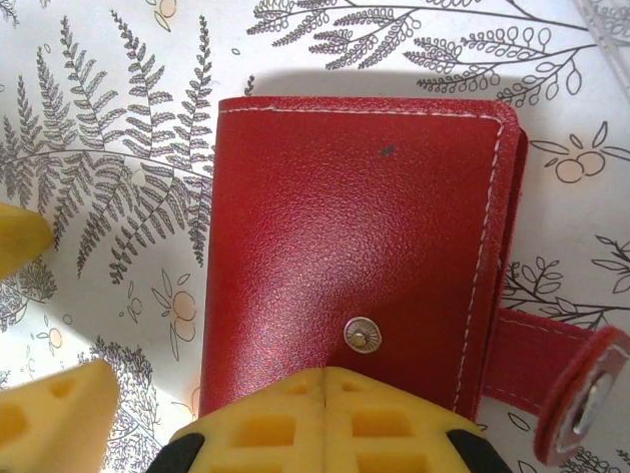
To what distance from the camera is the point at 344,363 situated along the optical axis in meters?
0.09

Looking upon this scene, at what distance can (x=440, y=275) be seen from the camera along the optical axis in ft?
0.26

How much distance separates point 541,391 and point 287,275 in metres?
0.06

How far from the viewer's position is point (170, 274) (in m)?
0.14

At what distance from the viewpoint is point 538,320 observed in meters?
0.08

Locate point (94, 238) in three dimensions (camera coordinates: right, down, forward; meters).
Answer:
(-0.087, 0.001, 0.154)

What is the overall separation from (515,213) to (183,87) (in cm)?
10.6

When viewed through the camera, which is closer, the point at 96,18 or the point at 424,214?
the point at 424,214

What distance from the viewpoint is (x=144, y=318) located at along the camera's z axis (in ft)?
0.47

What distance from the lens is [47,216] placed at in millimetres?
168

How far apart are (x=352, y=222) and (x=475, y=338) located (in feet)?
0.11

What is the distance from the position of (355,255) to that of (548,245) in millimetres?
42

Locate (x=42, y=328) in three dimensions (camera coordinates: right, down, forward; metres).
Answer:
(-0.123, 0.041, 0.176)

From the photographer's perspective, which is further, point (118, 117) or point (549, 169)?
point (118, 117)

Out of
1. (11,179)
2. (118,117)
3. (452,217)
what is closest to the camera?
(452,217)

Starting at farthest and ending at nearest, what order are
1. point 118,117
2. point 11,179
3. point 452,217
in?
point 11,179
point 118,117
point 452,217

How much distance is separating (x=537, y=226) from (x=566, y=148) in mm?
17

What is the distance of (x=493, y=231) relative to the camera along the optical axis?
0.07 meters

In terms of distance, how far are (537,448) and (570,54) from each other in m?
0.08

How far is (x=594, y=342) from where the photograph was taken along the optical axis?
7.1cm

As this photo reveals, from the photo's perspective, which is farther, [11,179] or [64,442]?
[11,179]

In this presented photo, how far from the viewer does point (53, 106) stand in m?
0.16

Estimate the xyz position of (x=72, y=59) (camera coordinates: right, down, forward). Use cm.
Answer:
(-9.5, -6.9, 15.2)
